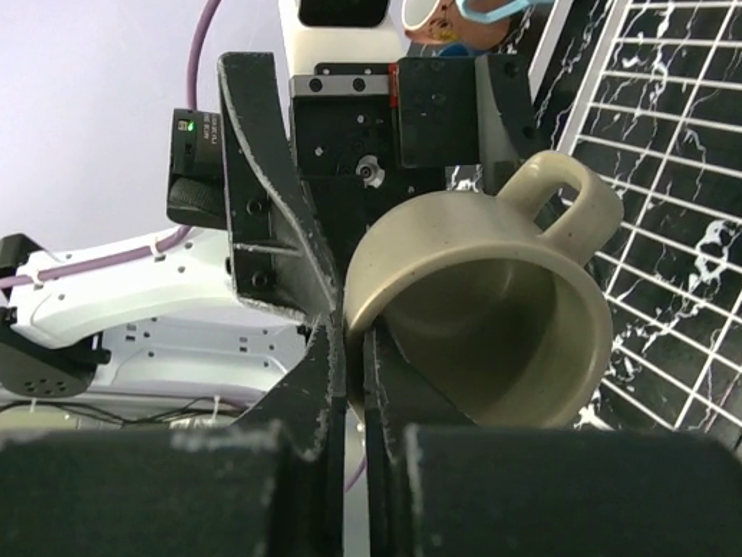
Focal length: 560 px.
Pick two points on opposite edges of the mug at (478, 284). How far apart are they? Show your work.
Actual span: about 6.3 cm
Edges: (345, 274), (601, 295)
Span in pixels = sqrt((601 - 345)^2 + (295 - 274)^2) = 257 px
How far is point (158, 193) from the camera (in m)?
0.781
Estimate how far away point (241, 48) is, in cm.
75.7
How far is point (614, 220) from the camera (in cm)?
13.3
